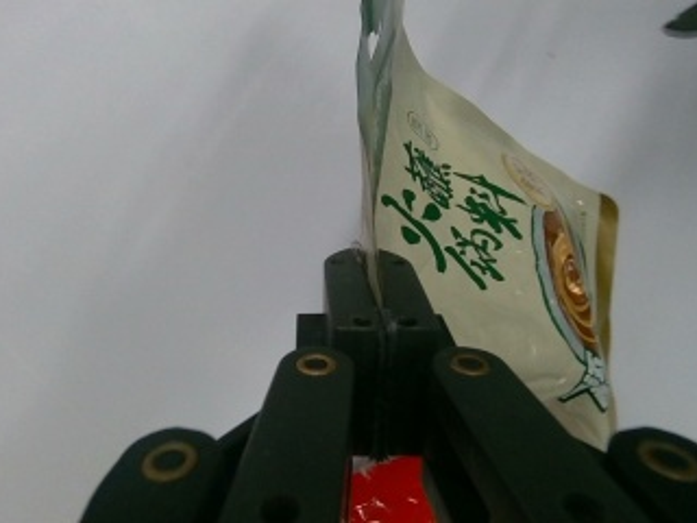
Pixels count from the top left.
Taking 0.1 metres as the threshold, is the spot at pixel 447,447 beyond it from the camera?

no

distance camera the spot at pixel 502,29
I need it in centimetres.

25.8 centimetres

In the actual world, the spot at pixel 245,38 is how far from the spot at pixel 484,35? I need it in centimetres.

12.7 centimetres

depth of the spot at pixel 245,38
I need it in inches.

9.6 inches

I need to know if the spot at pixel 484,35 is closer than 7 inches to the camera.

no

